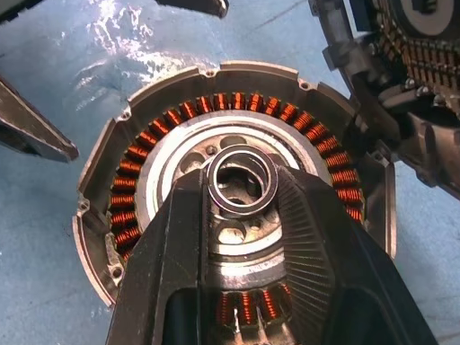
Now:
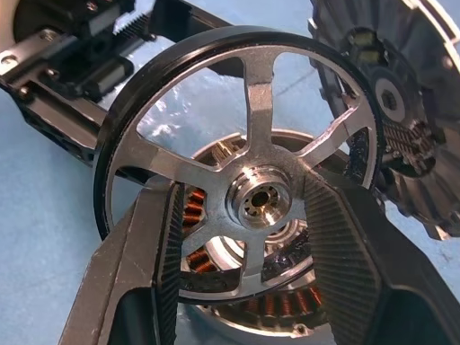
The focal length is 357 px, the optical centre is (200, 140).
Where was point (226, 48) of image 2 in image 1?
moved
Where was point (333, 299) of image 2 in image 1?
on the gripper
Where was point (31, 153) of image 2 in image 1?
out of view
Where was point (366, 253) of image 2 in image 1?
on the gripper
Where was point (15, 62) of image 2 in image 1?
out of view
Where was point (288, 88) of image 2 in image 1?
[277, 16]
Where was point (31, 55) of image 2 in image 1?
out of view
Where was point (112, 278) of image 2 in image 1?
on the gripper
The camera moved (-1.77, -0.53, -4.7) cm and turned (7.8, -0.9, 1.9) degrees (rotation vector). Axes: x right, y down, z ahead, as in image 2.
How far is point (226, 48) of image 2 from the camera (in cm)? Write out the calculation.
Same point in image 1: it moved, so can't triangulate
Estimated depth ≈ 7.9 cm
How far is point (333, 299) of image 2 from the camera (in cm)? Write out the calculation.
Same point in image 1: it moves with the camera, so can't triangulate
Estimated depth ≈ 7.5 cm
